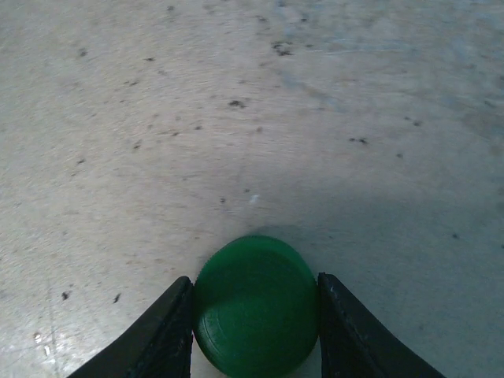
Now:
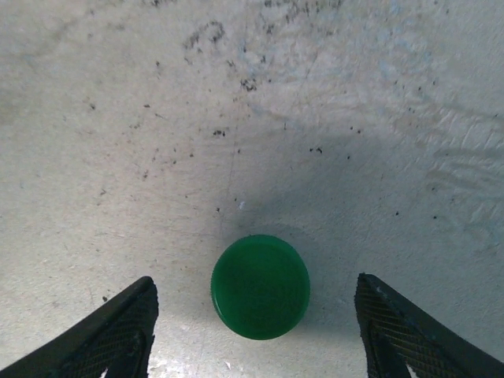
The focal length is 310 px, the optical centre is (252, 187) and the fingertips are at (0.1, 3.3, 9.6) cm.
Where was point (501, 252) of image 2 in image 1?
out of view
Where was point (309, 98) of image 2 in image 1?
[356, 74]
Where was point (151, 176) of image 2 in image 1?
[144, 148]
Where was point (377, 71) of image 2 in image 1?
[449, 49]
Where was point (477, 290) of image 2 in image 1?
out of view
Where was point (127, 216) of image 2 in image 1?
[108, 195]
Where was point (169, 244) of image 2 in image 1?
[156, 237]
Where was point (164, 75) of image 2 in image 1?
[177, 24]
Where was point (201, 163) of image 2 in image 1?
[210, 139]
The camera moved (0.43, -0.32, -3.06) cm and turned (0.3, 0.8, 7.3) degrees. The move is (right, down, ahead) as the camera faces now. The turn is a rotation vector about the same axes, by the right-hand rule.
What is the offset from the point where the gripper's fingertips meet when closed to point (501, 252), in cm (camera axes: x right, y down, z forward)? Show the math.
In image 1: out of view, so can't triangulate
Estimated depth ~ 12.6 cm
Right of the camera ~ 10.3 cm
Down from the camera ~ 2.7 cm
Offset = (right, down, depth) - fingertips = (10.3, 2.7, 12.6) - (0.1, 3.3, 9.6) = (10.2, -0.6, 3.0) cm
Would closing now pinch that exact spot? no
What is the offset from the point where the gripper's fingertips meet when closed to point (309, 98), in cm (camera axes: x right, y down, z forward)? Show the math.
In image 1: (356, 74)
Lens distortion: small
With the camera's turn undone = (356, 74) rotated by (-0.3, -0.8, -7.3) degrees = (336, 64)
Shift in y = 64 - 98 = -34 px
Pixels from centre = 64 - 187 = -123 px
Depth = (focal length * move down - pixels from centre * move ahead) / shift = (310 * (-0.32) - (-123) * (-3.06)) / (-34) = (-99.2 - 376.38) / (-34) = -475.58 / (-34) = 14.0 cm
Right of the camera = (x - centre x) * depth / focal length = (309 - 252) * 14.0 / 310 = 2.6 cm
Down from the camera = (y - centre y) * depth / focal length = (98 - 187) * 14.0 / 310 = -4.0 cm
Offset = (right, down, depth) - fingertips = (2.6, -4.0, 14.0) - (0.1, 3.3, 9.6) = (2.5, -7.3, 4.4) cm
Would closing now pinch that exact spot? no
